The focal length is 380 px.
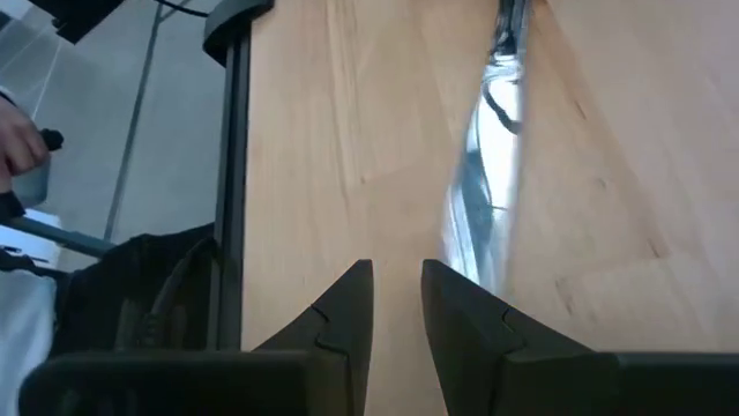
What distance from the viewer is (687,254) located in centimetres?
9.1

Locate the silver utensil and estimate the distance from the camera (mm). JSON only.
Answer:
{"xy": [485, 173], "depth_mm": 123}

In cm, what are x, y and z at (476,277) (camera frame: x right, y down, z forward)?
(3.3, 2.1, 11.3)

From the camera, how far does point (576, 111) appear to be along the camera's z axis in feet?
0.382

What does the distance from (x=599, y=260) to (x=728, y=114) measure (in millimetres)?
49

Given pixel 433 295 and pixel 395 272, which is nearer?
pixel 433 295

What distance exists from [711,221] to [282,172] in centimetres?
15.2

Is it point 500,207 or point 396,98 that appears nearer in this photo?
point 500,207

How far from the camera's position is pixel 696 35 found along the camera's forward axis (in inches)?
4.19

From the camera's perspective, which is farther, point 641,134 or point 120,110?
point 120,110

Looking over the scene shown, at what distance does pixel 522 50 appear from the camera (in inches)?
5.18

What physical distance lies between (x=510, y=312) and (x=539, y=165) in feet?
0.203

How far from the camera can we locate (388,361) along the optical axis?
12.1 centimetres

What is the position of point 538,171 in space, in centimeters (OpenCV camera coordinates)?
(5.4, -1.2, 11.6)

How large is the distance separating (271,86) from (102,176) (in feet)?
7.612

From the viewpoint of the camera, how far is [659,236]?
0.095 metres

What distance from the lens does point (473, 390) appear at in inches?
2.80

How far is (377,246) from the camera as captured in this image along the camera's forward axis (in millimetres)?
137
